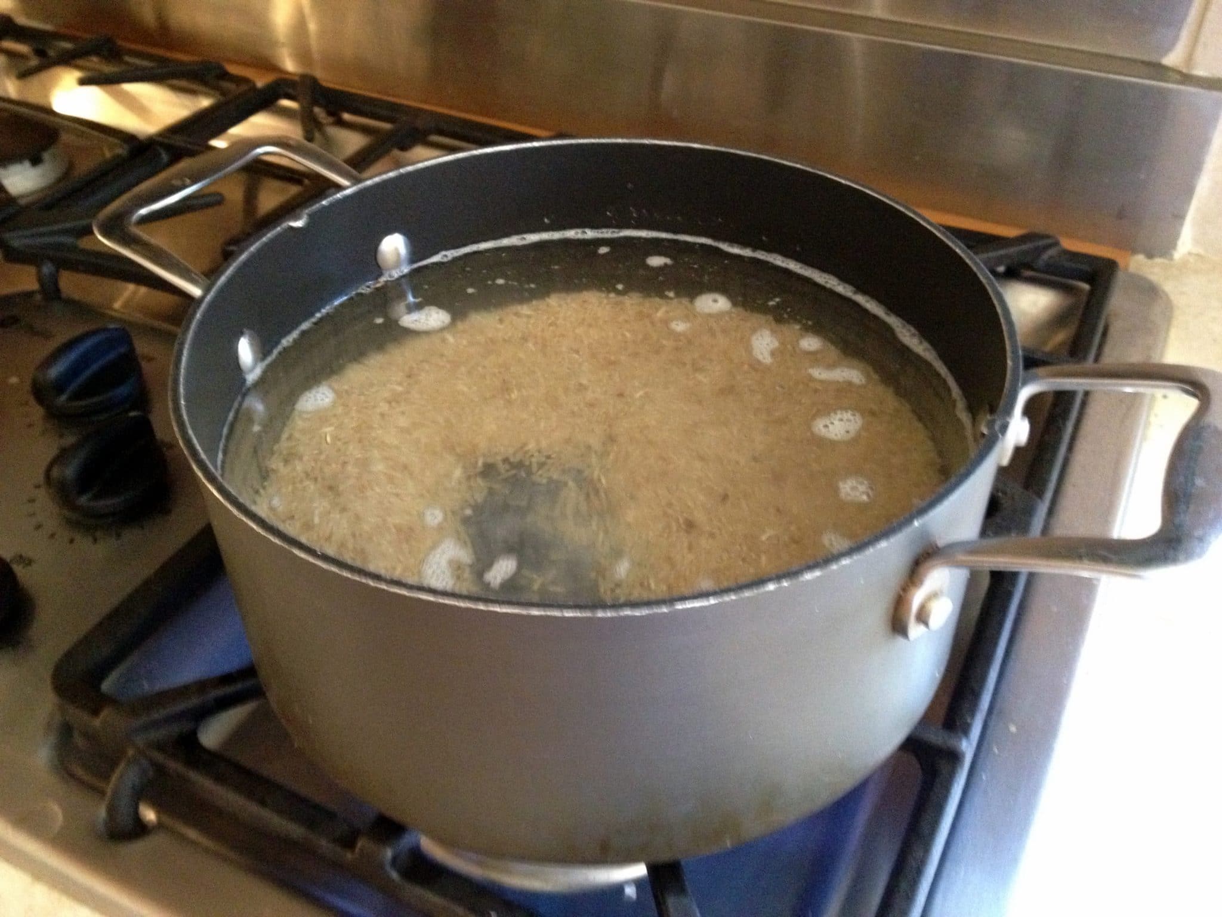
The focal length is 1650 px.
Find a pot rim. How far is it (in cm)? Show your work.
Location: (616, 608)
Endpoints: (176, 418), (1013, 406)
Span in pixels = sqrt((1013 - 176)**2 + (418 - 406)**2) = 837 px
Actual span ~ 21.5 cm
Distance = focal length * actual span / span in pixels = 1650 * 21.5 / 837 = 42.4 cm
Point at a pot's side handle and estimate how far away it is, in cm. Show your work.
Location: (186, 186)
Endpoints: (105, 242), (313, 144)
Span in pixels = sqrt((313 - 105)**2 + (242 - 144)**2) = 230 px
Actual span ~ 7.4 cm
Distance = focal length * actual span / span in pixels = 1650 * 7.4 / 230 = 53.1 cm
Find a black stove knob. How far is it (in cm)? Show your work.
Location: (110, 472)
Endpoints: (55, 500), (160, 448)
Span in pixels = sqrt((160 - 55)**2 + (500 - 448)**2) = 117 px
Actual span ~ 4.2 cm
Distance = focal length * actual span / span in pixels = 1650 * 4.2 / 117 = 59.2 cm
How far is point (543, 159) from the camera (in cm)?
60.5
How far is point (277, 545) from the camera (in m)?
0.415
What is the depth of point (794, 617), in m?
0.413
